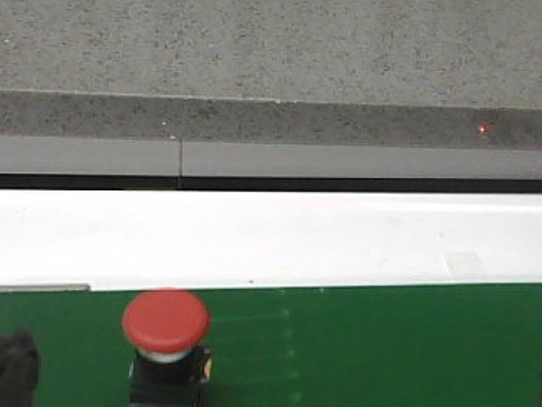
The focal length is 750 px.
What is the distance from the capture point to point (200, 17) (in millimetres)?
669

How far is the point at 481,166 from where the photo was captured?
653 mm

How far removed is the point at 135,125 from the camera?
584 millimetres

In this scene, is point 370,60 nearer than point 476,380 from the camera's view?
No

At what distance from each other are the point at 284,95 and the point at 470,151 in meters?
0.173

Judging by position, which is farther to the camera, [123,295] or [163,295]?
[123,295]

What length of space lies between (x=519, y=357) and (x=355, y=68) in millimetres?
287

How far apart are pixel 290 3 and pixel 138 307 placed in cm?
42.5

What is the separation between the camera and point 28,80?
0.567 meters

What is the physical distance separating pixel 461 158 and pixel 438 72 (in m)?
0.076

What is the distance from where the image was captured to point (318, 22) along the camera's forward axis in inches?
26.81

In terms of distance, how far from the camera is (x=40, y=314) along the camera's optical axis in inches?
17.07

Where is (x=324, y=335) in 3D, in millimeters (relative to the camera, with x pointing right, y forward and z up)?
(31, 436, -77)

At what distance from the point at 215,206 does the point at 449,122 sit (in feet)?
0.660

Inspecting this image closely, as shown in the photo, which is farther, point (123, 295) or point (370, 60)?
point (370, 60)

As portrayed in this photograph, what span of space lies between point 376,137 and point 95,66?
0.227m

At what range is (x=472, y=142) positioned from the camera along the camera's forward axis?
2.024ft

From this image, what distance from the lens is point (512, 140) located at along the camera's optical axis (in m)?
0.618

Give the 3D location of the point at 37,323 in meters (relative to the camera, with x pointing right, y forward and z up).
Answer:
(-0.131, 0.429, -0.067)

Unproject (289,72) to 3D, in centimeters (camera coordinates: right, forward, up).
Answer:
(1.5, 60.8, 10.5)

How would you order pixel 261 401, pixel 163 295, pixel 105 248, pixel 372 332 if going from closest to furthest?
pixel 163 295, pixel 261 401, pixel 372 332, pixel 105 248

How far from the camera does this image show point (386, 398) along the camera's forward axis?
1.331 ft

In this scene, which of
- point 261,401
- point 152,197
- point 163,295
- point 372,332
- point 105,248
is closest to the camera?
point 163,295
